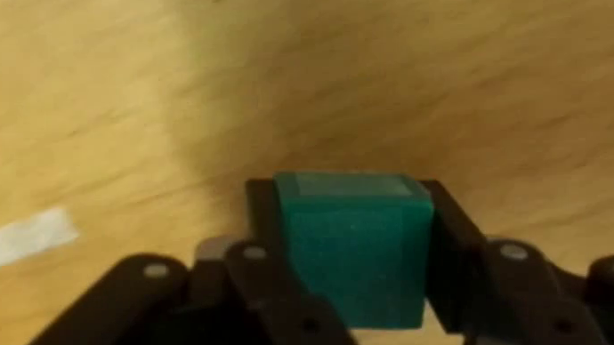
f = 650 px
Input: Compared with the surface at (263,290), is the surface at (94,197) closer to the camera?
Output: no
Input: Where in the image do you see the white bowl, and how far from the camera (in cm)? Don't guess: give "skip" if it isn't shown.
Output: skip
Input: Point to the green block, then give the depth in cm. Don't guess: give "skip" if it isn't shown.
Output: (359,263), 14.9cm
Input: Where in the image can you see the small white strip? Don't guess: give "skip" if it isn't shown.
Output: (20,238)
Input: Give me the range from the camera to the surface at (184,228). Tell me briefly.
Output: Looks like 20.4cm.
